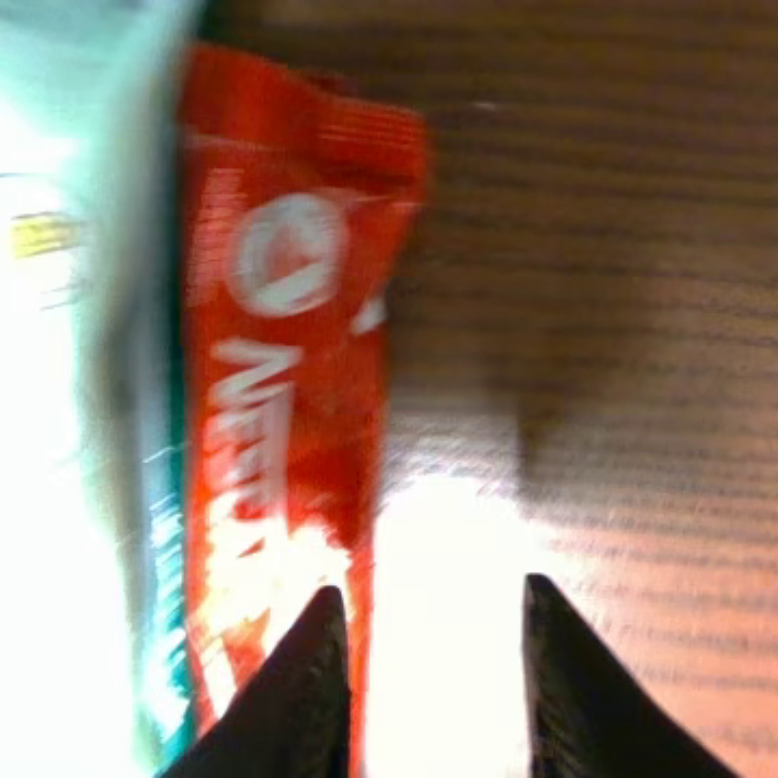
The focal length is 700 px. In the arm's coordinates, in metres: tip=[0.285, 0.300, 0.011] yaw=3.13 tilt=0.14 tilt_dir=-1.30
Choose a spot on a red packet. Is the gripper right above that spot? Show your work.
Red packet: pixel (303, 154)
Spot straight below the gripper: (423, 561)
Error right in the picture ≈ -0.013 m
Error up in the picture ≈ 0.063 m
Picture right, in the arm's axes = (cos(yaw), sin(yaw)) = (cos(3.13), sin(3.13)) = (-1.000, 0.012)
Picture up, in the arm's axes = (-sin(yaw), cos(yaw)) = (-0.012, -1.000)
Move = error right × picture right + error up × picture up = -0.013 × (-1.000, 0.012) + 0.063 × (-0.012, -1.000) = (0.012, -0.063) m
Target = tip + move = (0.285, 0.300) + (0.012, -0.063) = (0.297, 0.237) m
Length of the move = √(0.012² + (-0.063)²) = 0.064 m
Lined up (within 0.02 m)? 0.064 ≥ 0.02, so no
